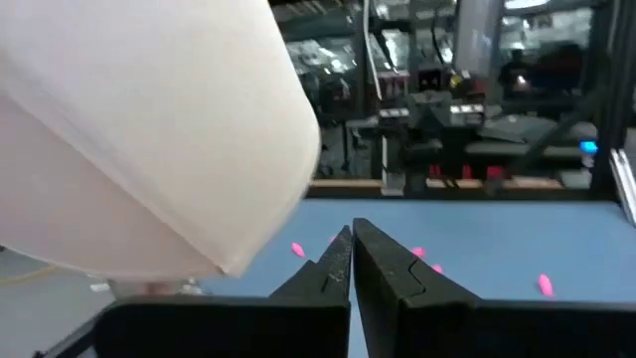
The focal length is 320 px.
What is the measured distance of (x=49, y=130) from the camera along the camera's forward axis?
0.110 meters

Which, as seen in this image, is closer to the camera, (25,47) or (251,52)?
(25,47)

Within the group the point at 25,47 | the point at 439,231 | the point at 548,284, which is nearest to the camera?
the point at 25,47

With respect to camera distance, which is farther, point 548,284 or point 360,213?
point 360,213

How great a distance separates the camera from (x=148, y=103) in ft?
0.417

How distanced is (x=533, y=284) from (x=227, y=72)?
446 mm

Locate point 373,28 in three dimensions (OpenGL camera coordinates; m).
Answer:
(0.183, 0.540, -1.123)

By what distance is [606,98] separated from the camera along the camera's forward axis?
1.967 feet

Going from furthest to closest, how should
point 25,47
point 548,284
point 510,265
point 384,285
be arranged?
point 510,265
point 548,284
point 25,47
point 384,285

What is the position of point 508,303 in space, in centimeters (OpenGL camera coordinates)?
(2.1, -1.3, -3.5)

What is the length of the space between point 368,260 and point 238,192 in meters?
0.117

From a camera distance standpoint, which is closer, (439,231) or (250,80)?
(250,80)

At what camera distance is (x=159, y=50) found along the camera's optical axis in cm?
12.5

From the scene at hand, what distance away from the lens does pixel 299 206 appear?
76.7 cm

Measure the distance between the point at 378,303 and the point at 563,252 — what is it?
533 mm

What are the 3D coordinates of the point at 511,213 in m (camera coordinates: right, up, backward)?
(0.376, -0.061, -0.631)

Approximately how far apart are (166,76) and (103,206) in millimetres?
67

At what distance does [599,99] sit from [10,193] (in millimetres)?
825

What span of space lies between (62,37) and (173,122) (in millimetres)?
46

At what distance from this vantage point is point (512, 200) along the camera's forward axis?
2.260ft

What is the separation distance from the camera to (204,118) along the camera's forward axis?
5.91 inches

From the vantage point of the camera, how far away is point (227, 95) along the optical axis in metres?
0.158

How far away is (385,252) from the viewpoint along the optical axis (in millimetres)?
82
